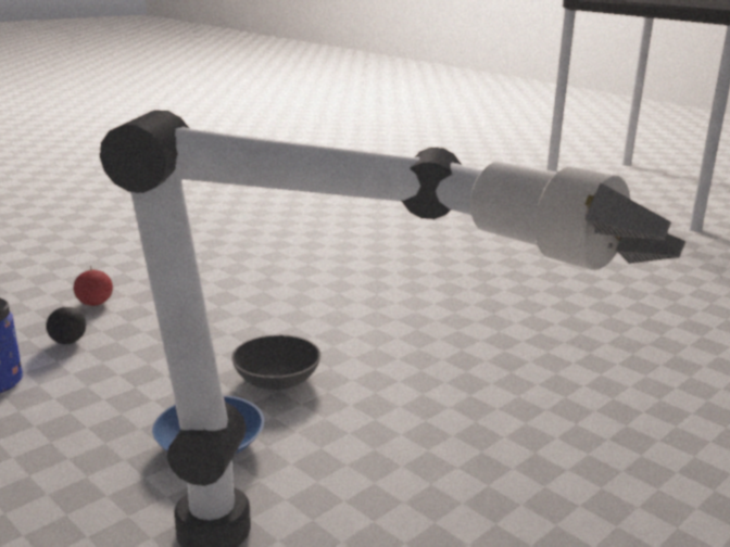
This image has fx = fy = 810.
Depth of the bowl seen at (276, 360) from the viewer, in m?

1.160 m

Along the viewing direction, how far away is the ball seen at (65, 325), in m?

1.178 m

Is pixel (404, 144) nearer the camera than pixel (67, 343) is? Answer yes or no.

no

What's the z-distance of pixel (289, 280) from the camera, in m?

1.446 m

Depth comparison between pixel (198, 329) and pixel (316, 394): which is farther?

pixel (316, 394)

